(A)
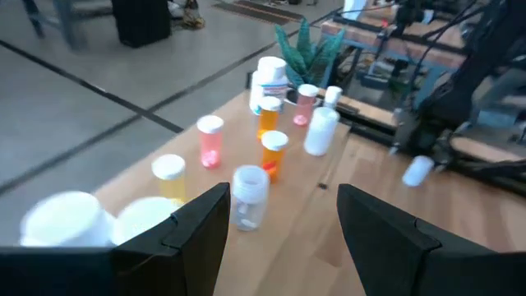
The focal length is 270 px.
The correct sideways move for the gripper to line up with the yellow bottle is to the left.
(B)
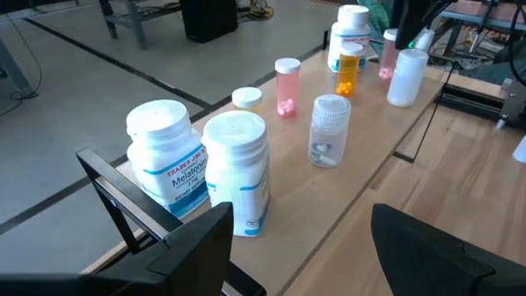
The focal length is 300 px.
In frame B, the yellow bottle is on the right.
